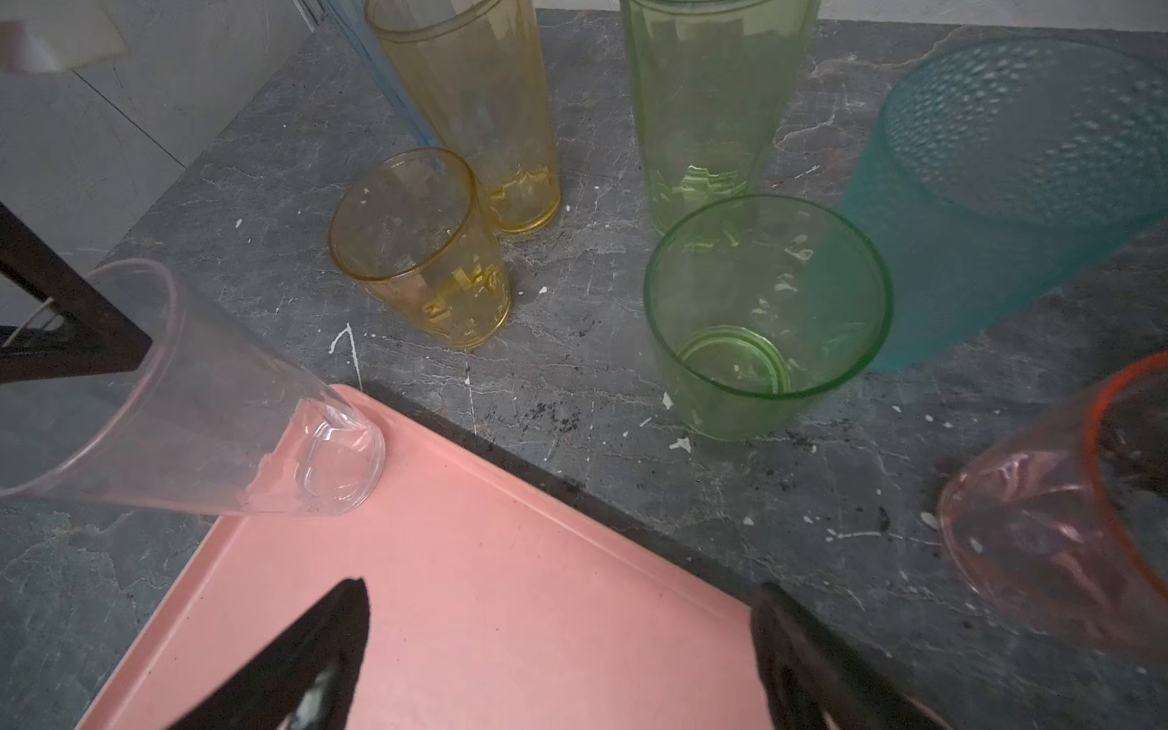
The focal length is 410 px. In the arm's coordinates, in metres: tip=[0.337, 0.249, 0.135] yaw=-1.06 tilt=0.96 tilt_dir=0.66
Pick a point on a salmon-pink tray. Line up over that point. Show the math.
Salmon-pink tray: pixel (537, 625)
Spot straight below the gripper: (606, 594)
Gap right in the picture ~ -0.035 m
Gap up in the picture ~ -0.012 m
Picture right, in the arm's axes = (cos(yaw), sin(yaw)) = (cos(-1.06), sin(-1.06)) = (0.489, -0.872)
Picture up, in the arm's axes = (-sin(yaw), cos(yaw)) = (0.872, 0.489)
Move = gap right * picture right + gap up * picture up = -0.035 * (0.489, -0.872) + (-0.012) * (0.872, 0.489) = (-0.028, 0.025) m
Goal = tip + move = (0.337, 0.249) + (-0.028, 0.025) = (0.309, 0.274) m
Length of the move = sqrt((-0.028)**2 + 0.025**2) = 0.038 m
Lined up to begin with (within 0.02 m)? 0.038 >= 0.02, so no
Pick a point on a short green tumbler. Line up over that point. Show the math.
Short green tumbler: pixel (740, 333)
Spot straight below the gripper: (606, 594)
Gap right in the picture ~ 0.086 m
Gap up in the picture ~ 0.124 m
Picture right, in the arm's axes = (cos(yaw), sin(yaw)) = (cos(-1.06), sin(-1.06)) = (0.489, -0.872)
Picture up, in the arm's axes = (-sin(yaw), cos(yaw)) = (0.872, 0.489)
Move = gap right * picture right + gap up * picture up = 0.086 * (0.489, -0.872) + 0.124 * (0.872, 0.489) = (0.150, -0.014) m
Goal = tip + move = (0.337, 0.249) + (0.150, -0.014) = (0.487, 0.235) m
Length of the move = sqrt(0.150**2 + (-0.014)**2) = 0.151 m
Lined up to begin with (within 0.02 m)? 0.151 >= 0.02, so no
